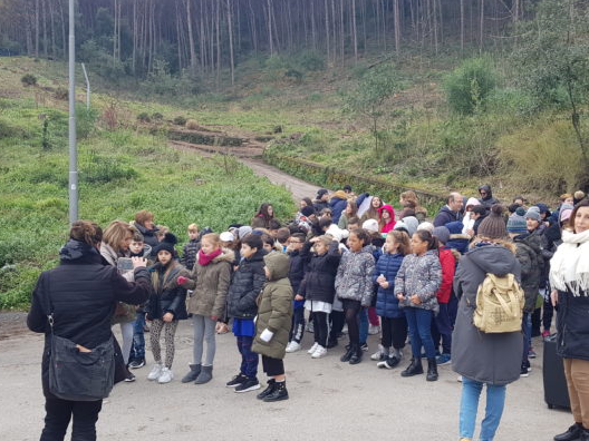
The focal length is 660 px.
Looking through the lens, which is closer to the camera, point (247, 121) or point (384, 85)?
point (384, 85)

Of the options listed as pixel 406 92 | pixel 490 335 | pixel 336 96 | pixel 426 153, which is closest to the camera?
pixel 490 335

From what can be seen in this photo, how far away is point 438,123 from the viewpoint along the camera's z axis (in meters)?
29.3

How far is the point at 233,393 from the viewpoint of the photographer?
24.2ft

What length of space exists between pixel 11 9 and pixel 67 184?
67.9m

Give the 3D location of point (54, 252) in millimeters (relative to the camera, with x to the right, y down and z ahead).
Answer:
(-5285, 708, 15056)

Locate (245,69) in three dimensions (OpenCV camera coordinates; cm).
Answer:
(-574, -1809, 8062)

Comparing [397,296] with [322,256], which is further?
[322,256]

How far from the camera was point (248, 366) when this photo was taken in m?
7.51

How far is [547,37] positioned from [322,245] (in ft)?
44.2

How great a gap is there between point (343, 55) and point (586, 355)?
73.1 meters

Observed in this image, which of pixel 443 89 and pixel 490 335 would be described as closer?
pixel 490 335

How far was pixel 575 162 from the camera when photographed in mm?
19026

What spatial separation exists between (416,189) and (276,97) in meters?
47.4

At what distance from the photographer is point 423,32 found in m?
72.4

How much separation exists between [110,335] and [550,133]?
18145 millimetres

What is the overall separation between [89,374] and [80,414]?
0.32 metres

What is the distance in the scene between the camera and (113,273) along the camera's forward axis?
16.0ft

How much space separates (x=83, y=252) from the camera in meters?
4.91

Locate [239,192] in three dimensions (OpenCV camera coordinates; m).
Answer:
(-1.71, -0.88, 20.93)

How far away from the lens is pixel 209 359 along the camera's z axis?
26.1 feet

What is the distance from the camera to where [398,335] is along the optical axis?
8.29 meters

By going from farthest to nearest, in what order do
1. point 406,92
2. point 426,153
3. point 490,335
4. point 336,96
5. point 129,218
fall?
point 336,96 → point 406,92 → point 426,153 → point 129,218 → point 490,335
